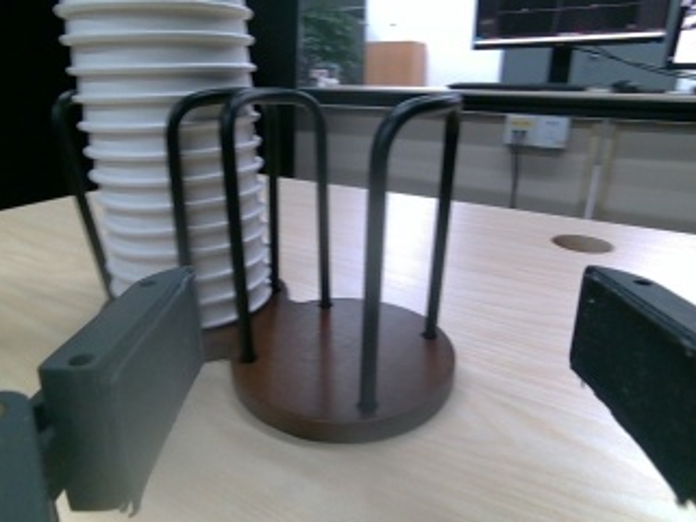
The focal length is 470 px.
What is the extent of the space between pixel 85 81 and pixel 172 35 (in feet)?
0.153

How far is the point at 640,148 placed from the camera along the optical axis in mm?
1306

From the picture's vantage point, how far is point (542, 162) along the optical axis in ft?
4.680

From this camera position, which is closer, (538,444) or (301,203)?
(538,444)

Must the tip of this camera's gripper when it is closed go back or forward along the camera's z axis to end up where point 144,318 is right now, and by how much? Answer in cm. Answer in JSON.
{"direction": "back", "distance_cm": 3.5}

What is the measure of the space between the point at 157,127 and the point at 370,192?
0.109 metres

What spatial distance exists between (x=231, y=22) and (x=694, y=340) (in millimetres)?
215

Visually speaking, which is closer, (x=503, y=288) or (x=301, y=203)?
(x=503, y=288)

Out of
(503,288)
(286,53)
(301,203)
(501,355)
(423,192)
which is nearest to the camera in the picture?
(501,355)

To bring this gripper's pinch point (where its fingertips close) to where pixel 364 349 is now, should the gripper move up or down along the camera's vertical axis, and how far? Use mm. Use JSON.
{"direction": "down", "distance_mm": 27}

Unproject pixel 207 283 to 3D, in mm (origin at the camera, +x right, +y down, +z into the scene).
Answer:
(-70, 11, 237)

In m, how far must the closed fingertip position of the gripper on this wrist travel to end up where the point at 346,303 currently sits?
0.162

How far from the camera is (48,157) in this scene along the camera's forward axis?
1.124 meters

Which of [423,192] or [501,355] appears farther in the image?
[423,192]

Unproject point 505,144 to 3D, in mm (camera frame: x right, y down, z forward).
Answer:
(480, -355, 1441)

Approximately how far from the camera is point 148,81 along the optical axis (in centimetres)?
20.0

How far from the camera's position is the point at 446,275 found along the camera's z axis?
1.152 feet

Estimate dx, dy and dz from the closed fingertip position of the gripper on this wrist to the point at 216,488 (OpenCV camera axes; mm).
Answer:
(-55, 74, 54)

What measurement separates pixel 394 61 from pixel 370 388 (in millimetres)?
4061

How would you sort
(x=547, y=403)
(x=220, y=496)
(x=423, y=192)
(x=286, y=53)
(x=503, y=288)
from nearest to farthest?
1. (x=220, y=496)
2. (x=547, y=403)
3. (x=503, y=288)
4. (x=286, y=53)
5. (x=423, y=192)

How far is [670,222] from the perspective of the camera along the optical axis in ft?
4.338

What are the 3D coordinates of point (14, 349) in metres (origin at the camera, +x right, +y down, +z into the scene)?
(-0.178, 0.047, 0.250)

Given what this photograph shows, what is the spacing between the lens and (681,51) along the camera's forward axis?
4.642 feet

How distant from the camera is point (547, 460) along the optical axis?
181 millimetres

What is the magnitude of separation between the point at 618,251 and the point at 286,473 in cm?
34.8

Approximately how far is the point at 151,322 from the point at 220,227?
0.157 m

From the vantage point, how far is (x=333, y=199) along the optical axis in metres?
0.554
